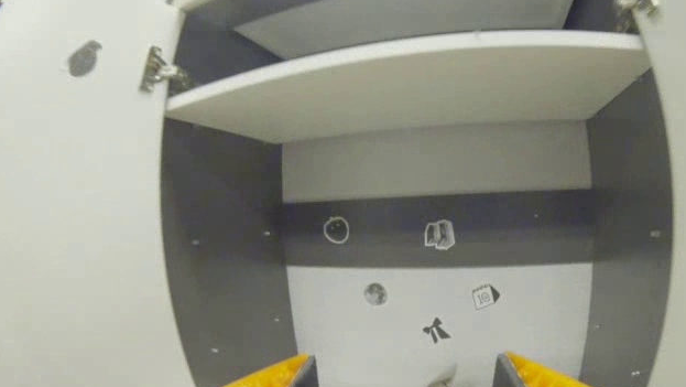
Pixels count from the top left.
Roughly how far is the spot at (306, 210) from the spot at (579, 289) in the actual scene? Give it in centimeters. 43.1 centimeters.
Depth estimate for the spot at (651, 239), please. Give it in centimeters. 22.4 centimeters.
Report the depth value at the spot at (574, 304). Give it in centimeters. 38.8 centimeters.
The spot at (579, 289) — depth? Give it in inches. 15.2 inches.
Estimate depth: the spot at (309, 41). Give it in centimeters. 52.4 centimeters.
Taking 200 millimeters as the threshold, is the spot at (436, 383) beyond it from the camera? Yep.
